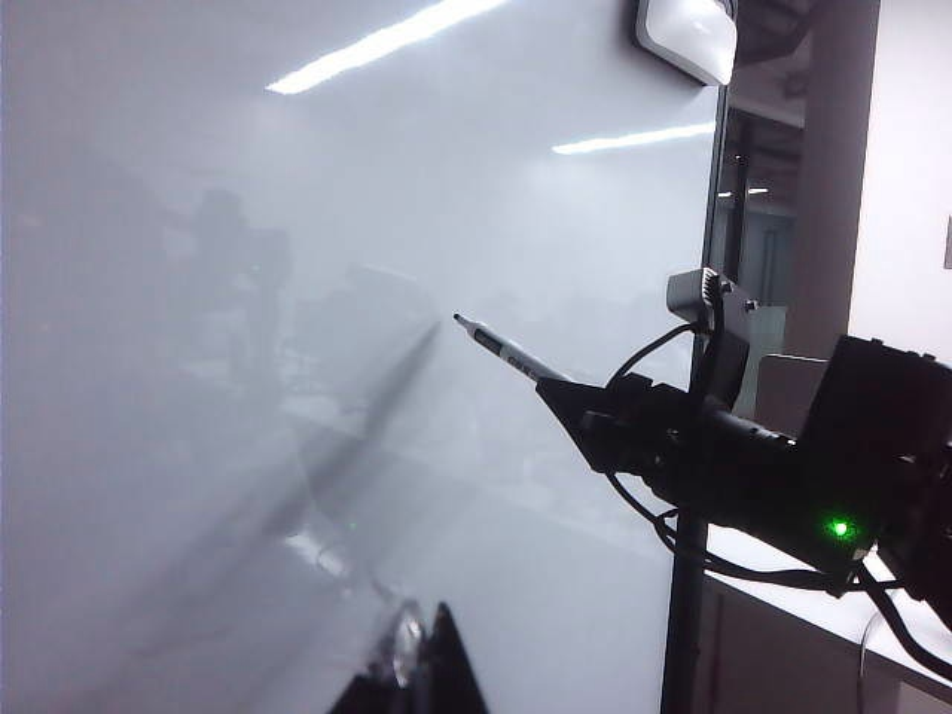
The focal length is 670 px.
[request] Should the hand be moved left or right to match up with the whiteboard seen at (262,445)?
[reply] left
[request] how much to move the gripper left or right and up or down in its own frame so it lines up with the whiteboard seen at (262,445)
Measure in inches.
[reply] left by 5.3 in; down by 6.8 in
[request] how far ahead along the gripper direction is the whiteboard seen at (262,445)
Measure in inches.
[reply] 10.9 in
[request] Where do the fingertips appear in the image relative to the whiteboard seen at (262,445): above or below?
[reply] below
